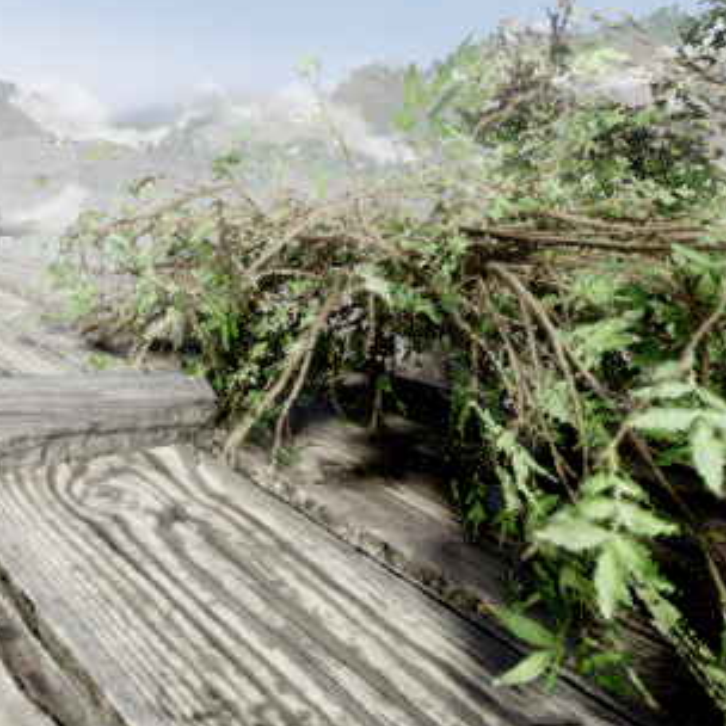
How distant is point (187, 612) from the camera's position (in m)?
1.11

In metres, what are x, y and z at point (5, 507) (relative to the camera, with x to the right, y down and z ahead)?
(-0.62, 0.24, 1.29)

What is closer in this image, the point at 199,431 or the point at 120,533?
the point at 120,533

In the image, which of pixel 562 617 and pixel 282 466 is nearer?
pixel 562 617

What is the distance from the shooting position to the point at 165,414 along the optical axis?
170cm

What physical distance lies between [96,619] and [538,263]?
108 centimetres

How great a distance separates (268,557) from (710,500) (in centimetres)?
117

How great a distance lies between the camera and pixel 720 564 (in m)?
1.59

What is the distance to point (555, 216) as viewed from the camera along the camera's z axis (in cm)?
159

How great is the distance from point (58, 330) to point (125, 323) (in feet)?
1.10

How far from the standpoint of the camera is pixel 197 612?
3.64 ft

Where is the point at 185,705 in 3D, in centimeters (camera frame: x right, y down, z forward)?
(-21, 39, 93)

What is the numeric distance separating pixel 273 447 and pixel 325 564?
399 millimetres

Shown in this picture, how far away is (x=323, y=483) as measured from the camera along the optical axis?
1.66 m

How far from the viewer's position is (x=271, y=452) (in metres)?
1.78

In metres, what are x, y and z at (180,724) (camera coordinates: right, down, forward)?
(-0.21, 0.40, 0.89)

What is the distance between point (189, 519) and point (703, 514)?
1.17m

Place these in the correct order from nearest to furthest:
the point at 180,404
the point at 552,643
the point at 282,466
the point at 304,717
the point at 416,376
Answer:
the point at 552,643 < the point at 304,717 < the point at 282,466 < the point at 180,404 < the point at 416,376

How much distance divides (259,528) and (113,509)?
0.26 meters

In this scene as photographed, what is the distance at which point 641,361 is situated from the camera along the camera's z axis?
49.5 inches

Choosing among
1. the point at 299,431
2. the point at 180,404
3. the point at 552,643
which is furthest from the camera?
the point at 299,431

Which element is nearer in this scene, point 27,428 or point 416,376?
point 27,428

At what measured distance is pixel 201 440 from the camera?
178cm
